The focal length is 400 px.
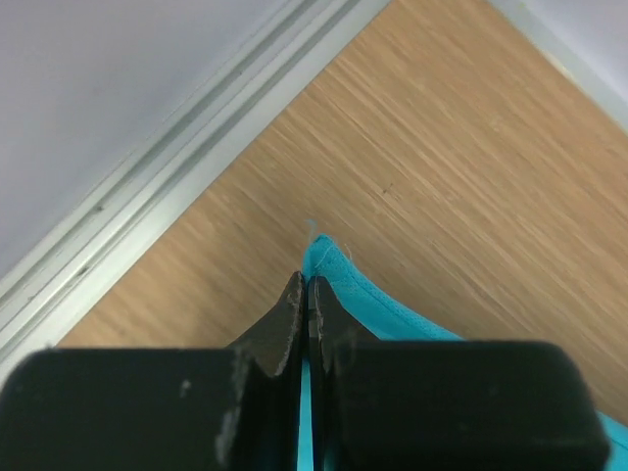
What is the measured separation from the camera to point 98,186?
358mm

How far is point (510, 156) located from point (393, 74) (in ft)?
0.418

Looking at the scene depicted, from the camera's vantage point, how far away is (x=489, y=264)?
1.125ft

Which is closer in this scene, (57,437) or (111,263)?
(57,437)

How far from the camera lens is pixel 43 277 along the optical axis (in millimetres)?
320

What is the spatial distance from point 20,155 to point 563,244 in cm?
42.5

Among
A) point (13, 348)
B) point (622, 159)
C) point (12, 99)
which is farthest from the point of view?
point (622, 159)

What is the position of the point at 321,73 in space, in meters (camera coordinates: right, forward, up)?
(0.006, 0.343, 0.139)

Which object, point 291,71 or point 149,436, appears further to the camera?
point 291,71

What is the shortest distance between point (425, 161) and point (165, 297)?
24.1 cm

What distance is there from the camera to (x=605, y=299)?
1.155ft

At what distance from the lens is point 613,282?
0.355m

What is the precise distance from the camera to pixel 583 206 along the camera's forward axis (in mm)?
358

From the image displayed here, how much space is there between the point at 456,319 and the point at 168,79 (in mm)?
309

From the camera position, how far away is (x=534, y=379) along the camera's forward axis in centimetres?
3.2

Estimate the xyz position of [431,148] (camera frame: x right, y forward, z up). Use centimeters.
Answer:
(10.2, 34.7, 7.5)

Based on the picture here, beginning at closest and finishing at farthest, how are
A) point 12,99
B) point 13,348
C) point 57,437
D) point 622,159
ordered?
point 57,437 → point 12,99 → point 13,348 → point 622,159

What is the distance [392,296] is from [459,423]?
0.307 m

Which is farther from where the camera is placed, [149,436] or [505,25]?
[505,25]

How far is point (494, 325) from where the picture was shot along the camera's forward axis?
1.109 feet

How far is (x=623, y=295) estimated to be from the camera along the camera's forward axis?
354 mm

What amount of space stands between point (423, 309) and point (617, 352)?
0.604 ft

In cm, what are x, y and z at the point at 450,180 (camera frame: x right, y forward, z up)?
(11.9, 34.6, 4.8)
